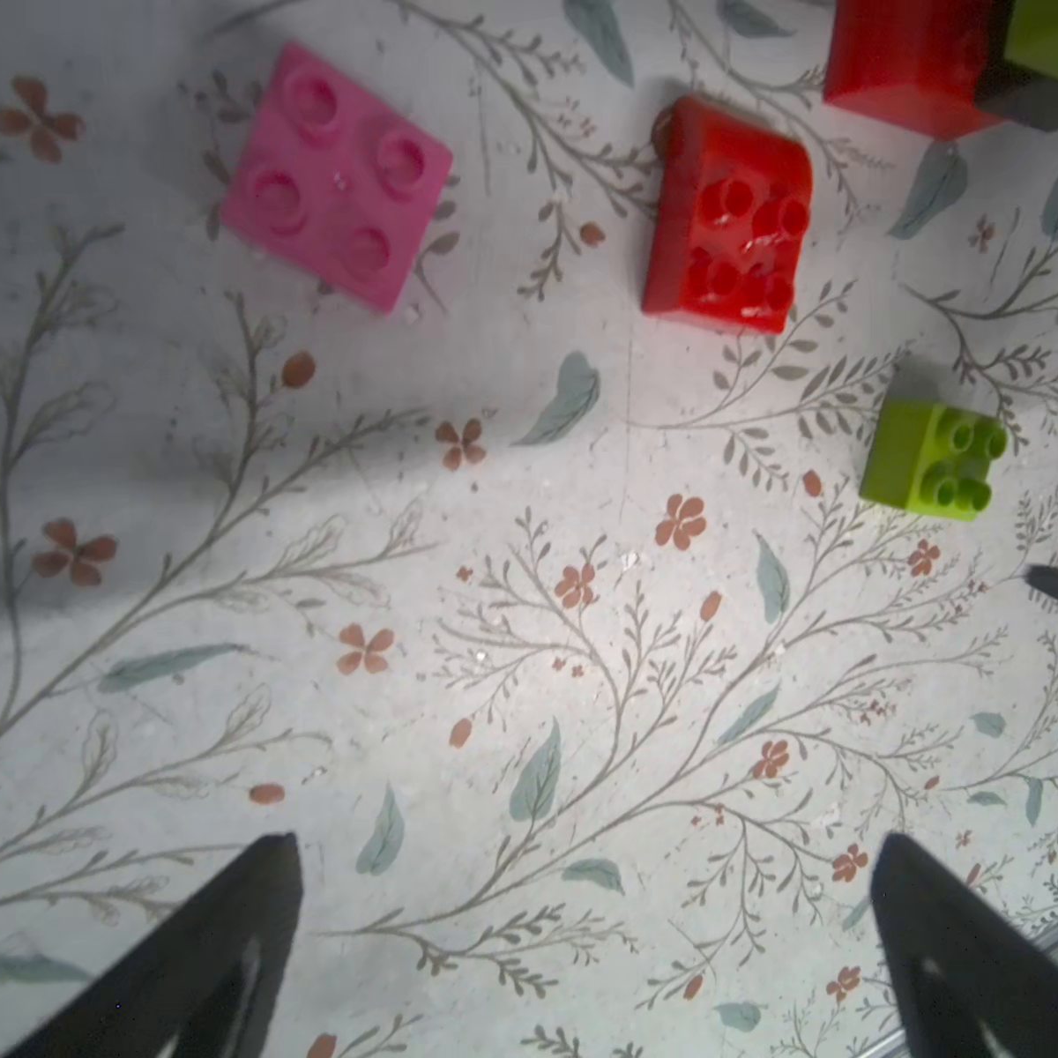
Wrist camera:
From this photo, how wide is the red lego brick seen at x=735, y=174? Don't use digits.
four centimetres

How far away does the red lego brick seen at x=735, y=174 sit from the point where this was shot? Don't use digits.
thirteen centimetres

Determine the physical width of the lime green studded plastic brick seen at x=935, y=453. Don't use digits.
four centimetres

